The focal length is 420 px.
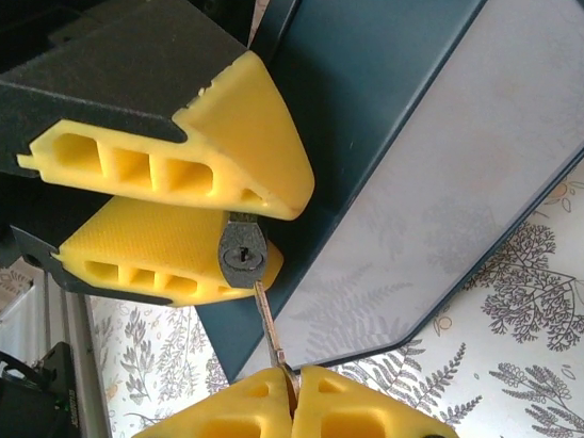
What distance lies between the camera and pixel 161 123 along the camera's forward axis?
0.083m

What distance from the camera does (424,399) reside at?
0.215m

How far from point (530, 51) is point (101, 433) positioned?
391mm

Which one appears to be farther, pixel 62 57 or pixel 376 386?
pixel 376 386

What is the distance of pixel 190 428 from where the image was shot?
0.066m

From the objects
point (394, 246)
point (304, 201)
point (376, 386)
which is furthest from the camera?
point (376, 386)

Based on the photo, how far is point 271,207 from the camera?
0.334 feet

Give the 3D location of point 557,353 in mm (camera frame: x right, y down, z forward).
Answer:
(126, 64, 195)

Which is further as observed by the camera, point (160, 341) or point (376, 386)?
point (160, 341)

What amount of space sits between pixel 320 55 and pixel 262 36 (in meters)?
0.029

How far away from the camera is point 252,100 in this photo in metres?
0.100

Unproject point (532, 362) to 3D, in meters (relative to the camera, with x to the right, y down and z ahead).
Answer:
(0.116, 0.069, 0.199)

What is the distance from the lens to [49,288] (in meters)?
0.559

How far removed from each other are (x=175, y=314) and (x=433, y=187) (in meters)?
0.297

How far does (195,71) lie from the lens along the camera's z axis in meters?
0.095

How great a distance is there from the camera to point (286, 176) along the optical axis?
10.4cm

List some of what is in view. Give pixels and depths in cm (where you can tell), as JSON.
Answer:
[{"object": "tiny slim reddish-brown key", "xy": [268, 333]}, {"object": "tiny dark padlock", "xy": [243, 255], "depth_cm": 11.4}]

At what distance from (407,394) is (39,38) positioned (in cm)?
22.2
